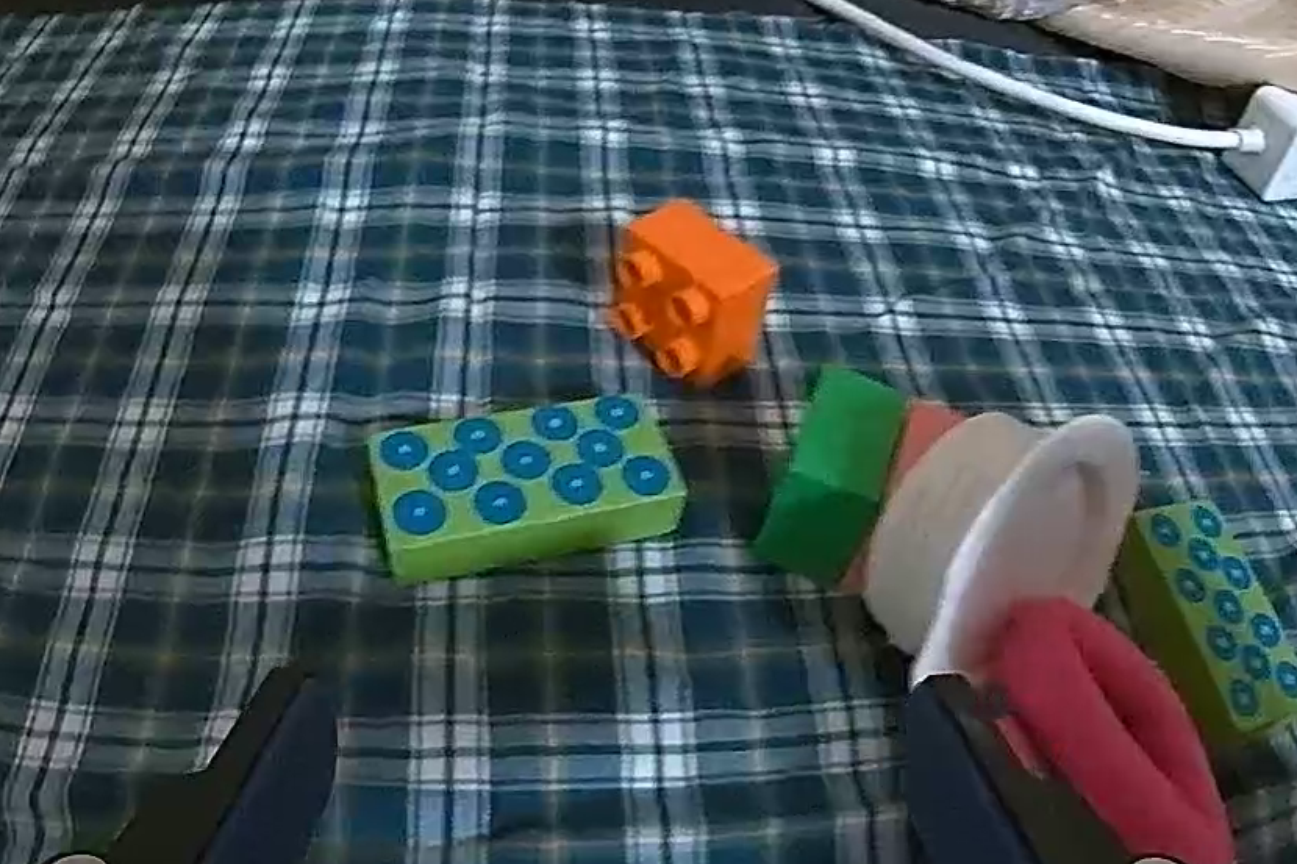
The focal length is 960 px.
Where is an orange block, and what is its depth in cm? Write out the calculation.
Position in the image: (689, 289)
Opposite edges: (621, 246), (755, 343)
Apparent size = √((755 − 621)² + (343 − 246)²) = 165 px
Real size ≈ 4.0 cm
Distance = focal length × real size / apparent size = 960 × 4.0 / 165 = 23.3 cm
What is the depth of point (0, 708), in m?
0.157
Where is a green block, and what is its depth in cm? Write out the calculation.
Position in the image: (525, 486)
Opposite edges: (376, 509), (675, 464)
Apparent size = √((675 − 376)² + (509 − 464)²) = 302 px
Real size ≈ 6.2 cm
Distance = focal length × real size / apparent size = 960 × 6.2 / 302 = 19.7 cm
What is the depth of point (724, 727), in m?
0.176
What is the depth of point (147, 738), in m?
0.159
